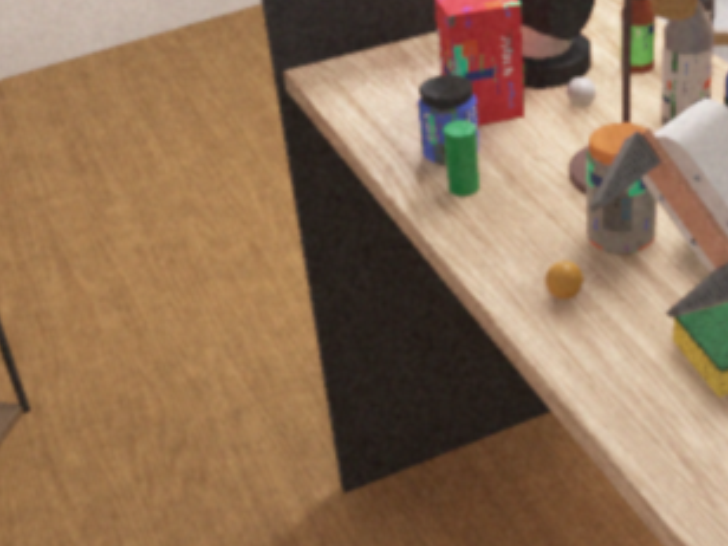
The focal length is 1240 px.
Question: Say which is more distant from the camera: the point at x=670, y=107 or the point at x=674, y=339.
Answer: The point at x=670, y=107.

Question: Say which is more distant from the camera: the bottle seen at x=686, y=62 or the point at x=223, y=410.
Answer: The point at x=223, y=410.

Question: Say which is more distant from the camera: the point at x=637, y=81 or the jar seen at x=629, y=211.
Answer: The point at x=637, y=81.

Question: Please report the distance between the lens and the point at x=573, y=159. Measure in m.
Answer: 1.48 m.

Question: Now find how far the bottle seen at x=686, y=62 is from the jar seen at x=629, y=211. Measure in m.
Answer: 0.28 m.

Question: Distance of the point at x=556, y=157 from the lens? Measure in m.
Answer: 1.51 m.

